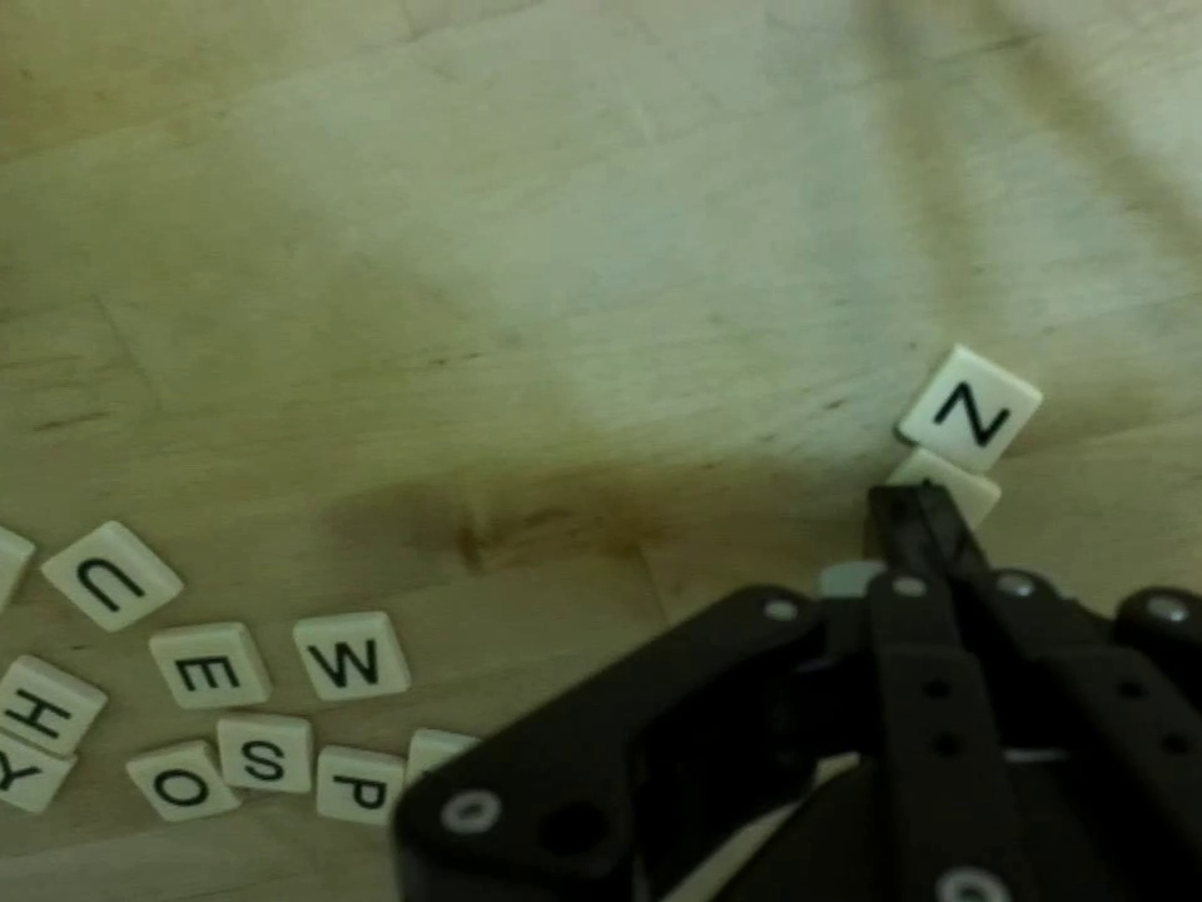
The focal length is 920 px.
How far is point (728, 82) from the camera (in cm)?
14.1
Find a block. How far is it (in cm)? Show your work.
Pixel: (105, 571)
Edge pixels: (76, 541), (148, 613)
Span in the image = sqrt((148 - 76)**2 + (613 - 541)**2) = 102 px
True span ~ 1.9 cm
Distance from the camera = focal length * true span / span in the image = 920 * 1.9 / 102 = 17.1 cm
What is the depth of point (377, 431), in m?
0.168
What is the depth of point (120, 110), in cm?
14.2
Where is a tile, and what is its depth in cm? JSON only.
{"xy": [44, 705], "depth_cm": 19.2}
